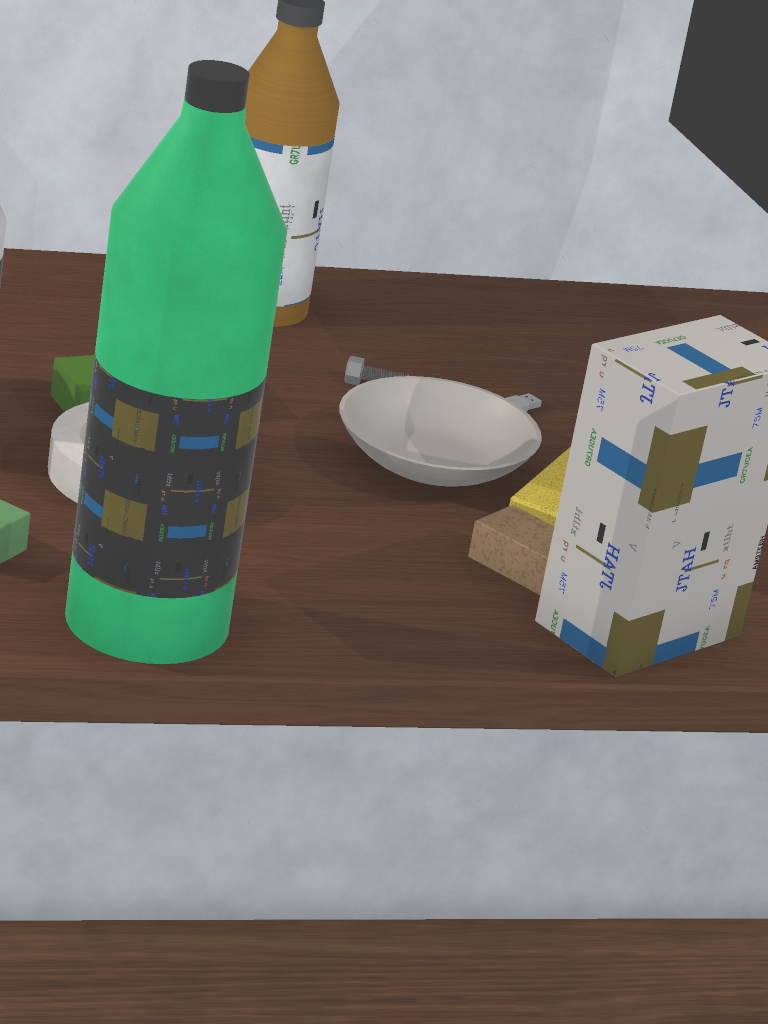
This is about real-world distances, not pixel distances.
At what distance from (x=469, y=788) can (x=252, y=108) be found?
0.786 m

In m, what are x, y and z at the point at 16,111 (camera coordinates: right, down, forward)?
(-0.264, -0.288, 1.996)

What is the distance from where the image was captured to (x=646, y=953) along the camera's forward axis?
244.0 centimetres

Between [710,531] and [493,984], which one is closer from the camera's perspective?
[710,531]

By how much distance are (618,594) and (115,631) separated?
27.1 centimetres

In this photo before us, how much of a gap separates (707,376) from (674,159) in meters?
0.697

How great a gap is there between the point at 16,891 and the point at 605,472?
1006 millimetres

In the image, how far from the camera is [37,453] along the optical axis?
1.640 meters

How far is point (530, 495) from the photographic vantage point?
1.629 m

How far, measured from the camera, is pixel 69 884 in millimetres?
2338

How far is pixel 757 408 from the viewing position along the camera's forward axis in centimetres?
148.3

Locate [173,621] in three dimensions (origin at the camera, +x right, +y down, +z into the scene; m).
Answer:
(-0.109, 0.057, 1.442)

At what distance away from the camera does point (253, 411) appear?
1.411 m

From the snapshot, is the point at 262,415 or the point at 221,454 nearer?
the point at 221,454

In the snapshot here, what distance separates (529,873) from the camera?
2434mm

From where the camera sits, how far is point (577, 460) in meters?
1.500

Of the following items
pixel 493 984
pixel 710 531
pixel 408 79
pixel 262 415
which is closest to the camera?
pixel 710 531

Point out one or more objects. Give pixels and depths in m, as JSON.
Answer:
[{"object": "bolt", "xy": [364, 372], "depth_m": 1.788}, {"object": "bottle", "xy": [177, 385], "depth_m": 1.376}]
